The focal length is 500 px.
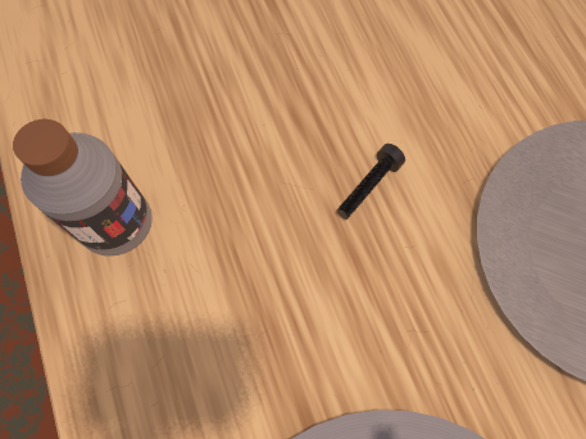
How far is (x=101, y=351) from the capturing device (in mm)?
369

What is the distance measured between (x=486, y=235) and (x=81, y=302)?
0.31 meters

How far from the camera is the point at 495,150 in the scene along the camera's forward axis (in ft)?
1.40

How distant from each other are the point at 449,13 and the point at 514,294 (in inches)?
11.16

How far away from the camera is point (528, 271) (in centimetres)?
37.6

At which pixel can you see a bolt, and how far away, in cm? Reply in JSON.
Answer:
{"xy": [364, 188], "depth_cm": 39.7}

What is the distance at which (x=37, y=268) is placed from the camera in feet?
1.30

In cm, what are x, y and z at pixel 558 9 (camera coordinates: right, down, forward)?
(26.1, -20.6, 48.6)

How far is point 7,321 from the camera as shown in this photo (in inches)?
48.90

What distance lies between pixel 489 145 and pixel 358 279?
0.17 m

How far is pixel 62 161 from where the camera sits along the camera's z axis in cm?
30.1

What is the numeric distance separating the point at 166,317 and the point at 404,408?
0.19 meters

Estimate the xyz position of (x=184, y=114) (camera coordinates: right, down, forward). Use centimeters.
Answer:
(-9.2, -8.8, 44.6)

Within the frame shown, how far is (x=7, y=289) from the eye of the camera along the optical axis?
4.177 ft

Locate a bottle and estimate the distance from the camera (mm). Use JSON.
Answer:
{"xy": [81, 188], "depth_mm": 318}

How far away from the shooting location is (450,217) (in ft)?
1.32
